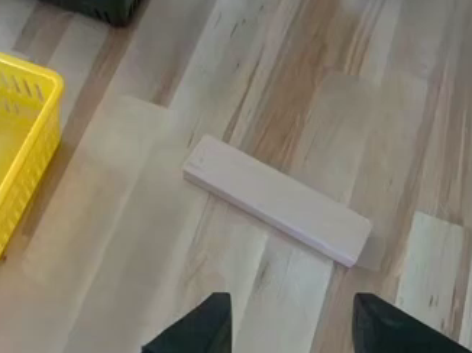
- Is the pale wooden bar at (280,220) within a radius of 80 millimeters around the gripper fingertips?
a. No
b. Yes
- a
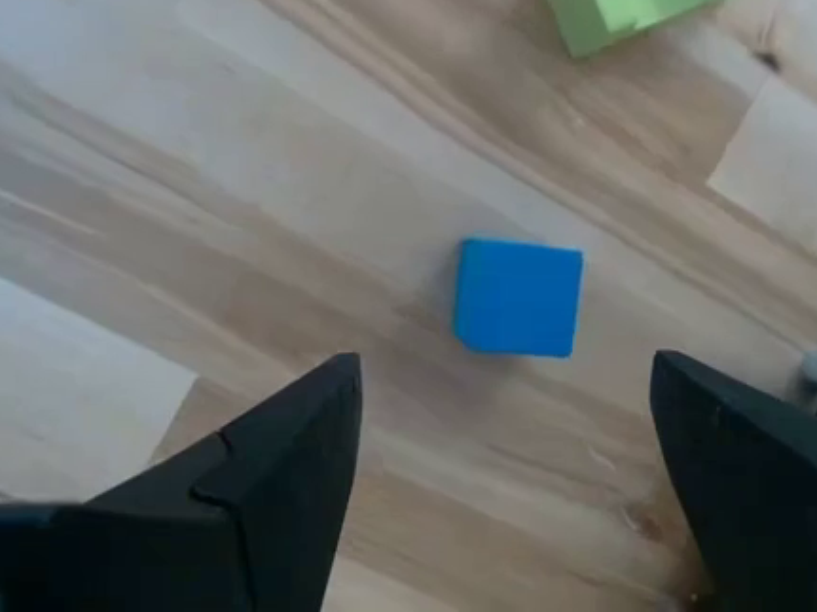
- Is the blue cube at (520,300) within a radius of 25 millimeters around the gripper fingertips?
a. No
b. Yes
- a
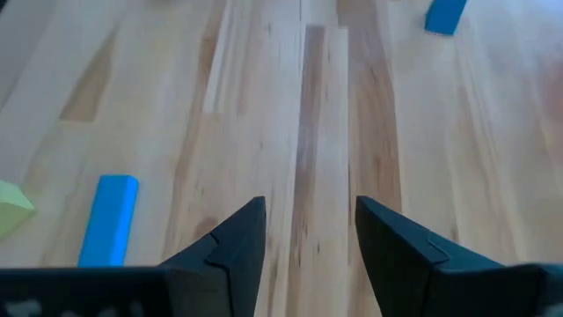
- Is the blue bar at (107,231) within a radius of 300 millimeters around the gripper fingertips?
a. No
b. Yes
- b
